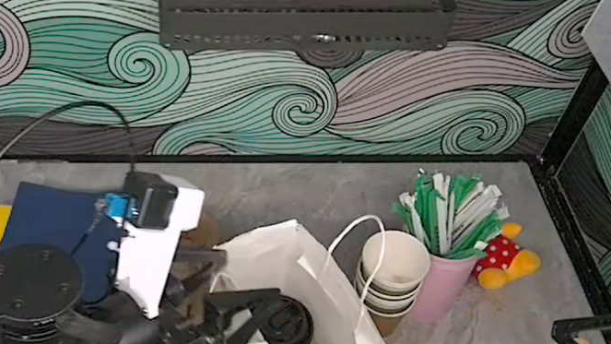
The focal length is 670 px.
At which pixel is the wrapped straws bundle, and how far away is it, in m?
(455, 218), 0.946 m
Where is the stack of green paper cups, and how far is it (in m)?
(392, 286), 0.872 m
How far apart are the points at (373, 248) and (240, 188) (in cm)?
34.8
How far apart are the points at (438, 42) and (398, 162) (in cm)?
35.1
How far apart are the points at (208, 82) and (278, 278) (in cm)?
40.3
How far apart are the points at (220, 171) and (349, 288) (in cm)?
51.1
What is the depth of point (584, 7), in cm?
104.1
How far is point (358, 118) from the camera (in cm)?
121.1
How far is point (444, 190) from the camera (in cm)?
92.6
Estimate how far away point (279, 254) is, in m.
0.835
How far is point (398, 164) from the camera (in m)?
1.248
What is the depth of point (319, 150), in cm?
125.4
